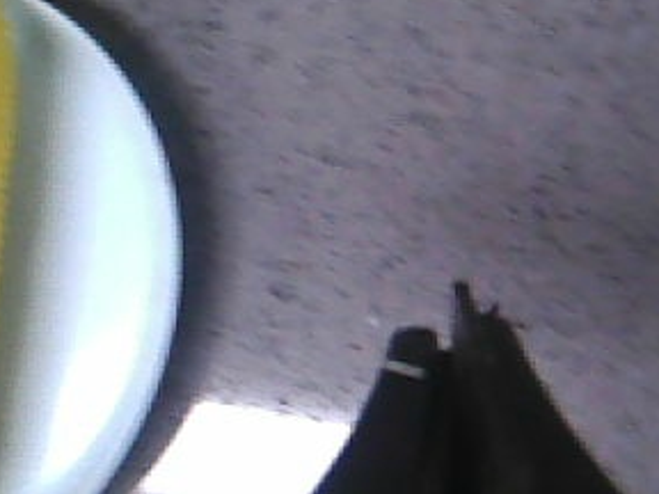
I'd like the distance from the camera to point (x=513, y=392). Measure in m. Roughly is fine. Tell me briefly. 0.10 metres or so.
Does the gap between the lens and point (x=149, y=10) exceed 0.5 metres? Nope.
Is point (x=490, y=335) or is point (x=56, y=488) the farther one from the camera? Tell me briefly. My answer is point (x=56, y=488).
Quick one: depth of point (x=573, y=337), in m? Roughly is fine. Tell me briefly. That's 0.31 metres.
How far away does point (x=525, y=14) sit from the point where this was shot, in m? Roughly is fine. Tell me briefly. It's roughly 0.31 metres from the lens.
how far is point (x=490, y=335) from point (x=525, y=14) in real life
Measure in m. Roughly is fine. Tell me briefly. Somewhere around 0.22 metres.
